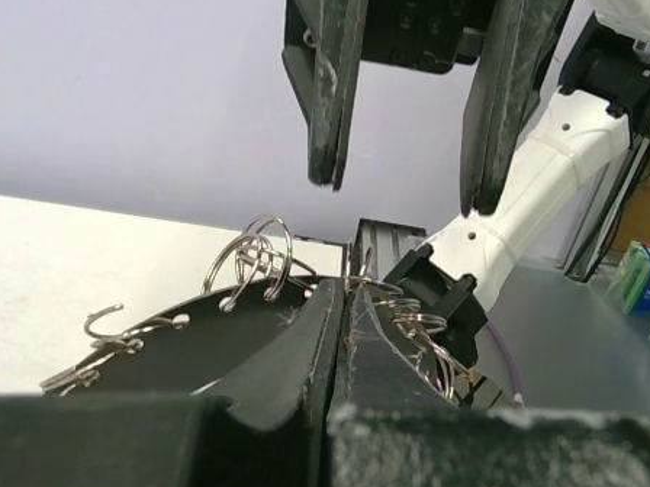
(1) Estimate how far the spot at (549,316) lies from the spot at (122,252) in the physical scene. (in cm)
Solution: Around 50.4 centimetres.
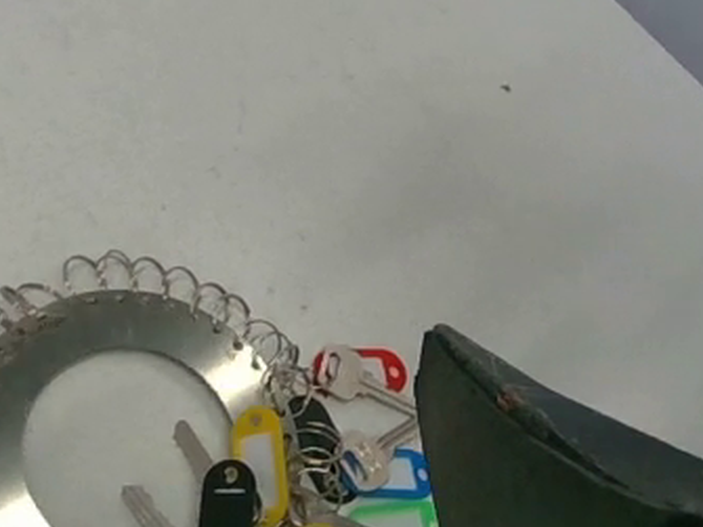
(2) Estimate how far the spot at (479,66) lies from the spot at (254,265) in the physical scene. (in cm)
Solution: Around 24.5 centimetres.
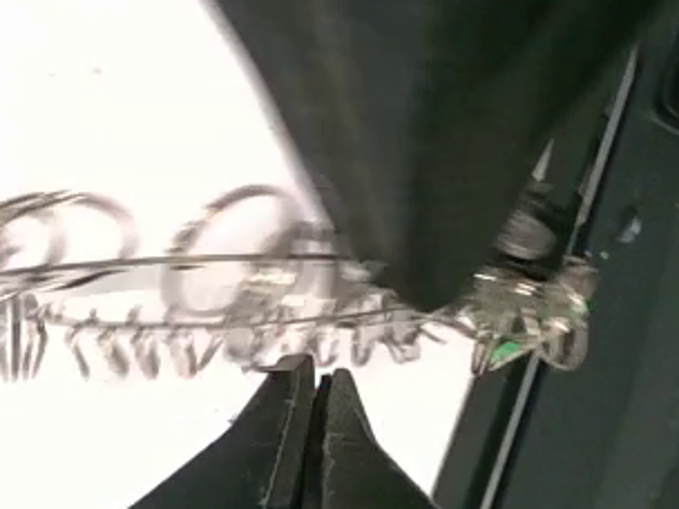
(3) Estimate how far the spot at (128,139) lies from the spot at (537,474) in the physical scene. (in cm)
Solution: Around 21.6 centimetres.
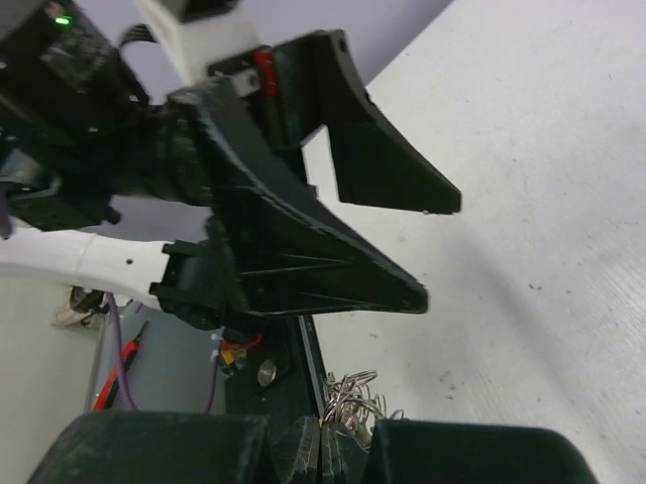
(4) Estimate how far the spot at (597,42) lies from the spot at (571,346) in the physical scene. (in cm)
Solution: Around 26.0 centimetres.
